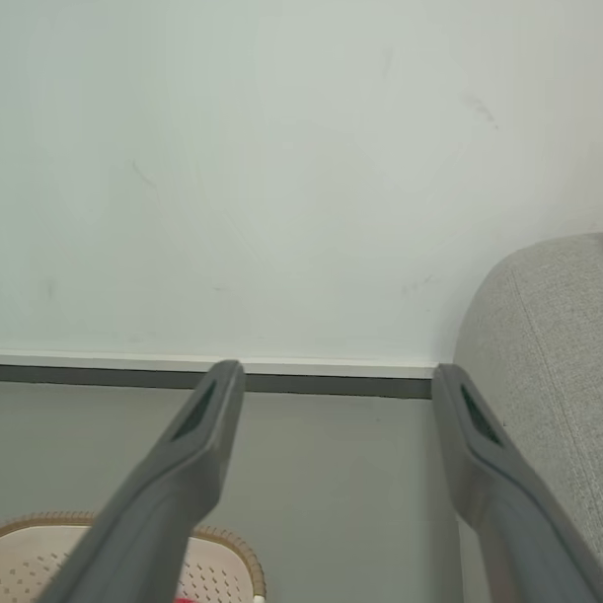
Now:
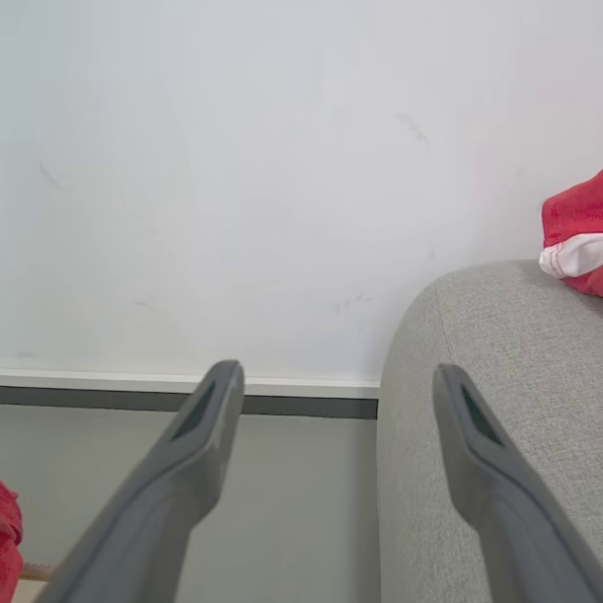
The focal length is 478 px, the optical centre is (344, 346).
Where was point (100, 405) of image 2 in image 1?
[183, 386]
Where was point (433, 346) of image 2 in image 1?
[511, 315]
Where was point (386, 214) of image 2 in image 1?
[456, 196]
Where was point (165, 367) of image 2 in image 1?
[243, 350]
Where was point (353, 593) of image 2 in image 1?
[428, 561]
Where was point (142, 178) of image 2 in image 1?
[225, 170]
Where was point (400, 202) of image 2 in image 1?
[470, 183]
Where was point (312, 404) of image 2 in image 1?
[381, 385]
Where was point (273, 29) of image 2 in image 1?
[349, 22]
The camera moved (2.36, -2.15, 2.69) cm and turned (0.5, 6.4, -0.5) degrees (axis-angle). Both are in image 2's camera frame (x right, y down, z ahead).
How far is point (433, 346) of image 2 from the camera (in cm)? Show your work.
In image 1: (511, 315)
Lens distortion: small
Without the rotation = (511, 315) rotated by (-0.5, -6.4, 0.5) degrees = (453, 321)
Disparity in y = 321 - 346 = -25 px
Pixels from centre = 321 - 346 = -25 px
Depth = (focal length × move down - pixels from centre × move ahead) / disparity = (478 × (-2.15) - (-25) × 2.69) / (-25) = (-1027.7 - (-67.25)) / (-25) = -960.45 / (-25) = 38.4 cm
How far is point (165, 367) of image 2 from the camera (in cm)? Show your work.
In image 1: (243, 350)
Lens distortion: small
Without the rotation = (243, 350) rotated by (-0.5, -6.4, 0.5) degrees = (186, 353)
Disparity in x = 186 - 165 = 21 px
Pixels from centre = 186 - 344 = -158 px
Depth = (focal length × move right - pixels from centre × move ahead) / disparity = (478 × 2.36 - (-158) × 2.69) / 21 = (1128.08 - (-425.02)) / 21 = 1553.1 / 21 = 74.0 cm
